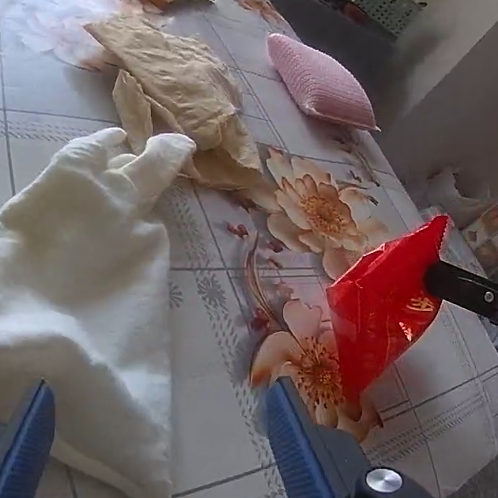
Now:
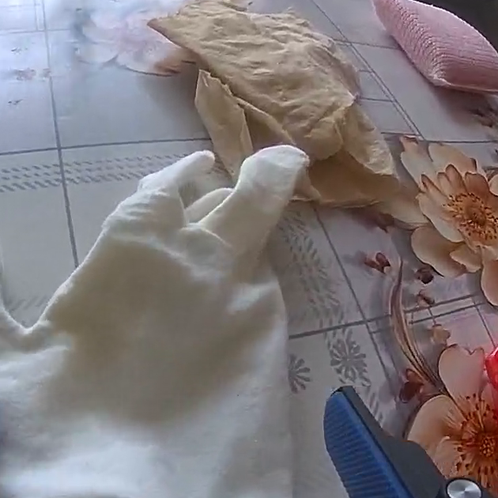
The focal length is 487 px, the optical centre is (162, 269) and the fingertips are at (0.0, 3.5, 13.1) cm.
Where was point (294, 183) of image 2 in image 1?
[183, 161]
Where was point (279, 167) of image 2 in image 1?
[174, 147]
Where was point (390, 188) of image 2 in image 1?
[253, 179]
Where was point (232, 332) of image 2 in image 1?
[133, 250]
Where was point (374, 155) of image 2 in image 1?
[245, 153]
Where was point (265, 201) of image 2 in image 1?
[162, 168]
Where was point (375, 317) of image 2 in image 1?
[233, 267]
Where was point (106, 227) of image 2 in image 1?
[55, 159]
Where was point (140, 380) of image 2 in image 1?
[65, 273]
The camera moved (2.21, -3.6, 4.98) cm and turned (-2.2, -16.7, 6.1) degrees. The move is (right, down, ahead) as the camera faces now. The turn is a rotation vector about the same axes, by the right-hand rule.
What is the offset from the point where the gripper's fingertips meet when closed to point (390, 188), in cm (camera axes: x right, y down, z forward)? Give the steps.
Same point in image 1: (253, 179)
Lens distortion: too large to triangulate
Estimated depth ≈ 19.9 cm
Right of the camera ≈ 10.2 cm
Down from the camera ≈ -3.6 cm
Offset = (right, down, depth) - fingertips = (10.2, -3.6, 19.9) - (0.0, 3.5, 13.1) = (10.2, -7.1, 6.8) cm
Is that point where the fingertips would close? no
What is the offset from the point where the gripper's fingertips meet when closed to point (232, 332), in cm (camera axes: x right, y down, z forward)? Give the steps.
Same point in image 1: (133, 250)
Lens distortion: small
Without the rotation = (133, 250) rotated by (2.2, 16.7, -6.1) degrees = (274, 226)
Parallax in y = 226 - 332 = -106 px
Pixels from centre = 226 - 269 = -43 px
Depth = (focal length · move down - pixels from centre · move ahead) / parallax = (487 · (-3.6) - (-43) · 4.98) / (-106) = (-1753.2 - (-214.14)) / (-106) = -1539.06 / (-106) = 14.5 cm
Right of the camera = (x - centre x) · depth / focal length = (232 - 162) · 14.5 / 487 = 2.1 cm
Down from the camera = (y - centre y) · depth / focal length = (332 - 269) · 14.5 / 487 = 1.9 cm
Offset = (right, down, depth) - fingertips = (2.1, 1.9, 14.5) - (0.0, 3.5, 13.1) = (2.1, -1.6, 1.4) cm
Is that point where the fingertips would close? no
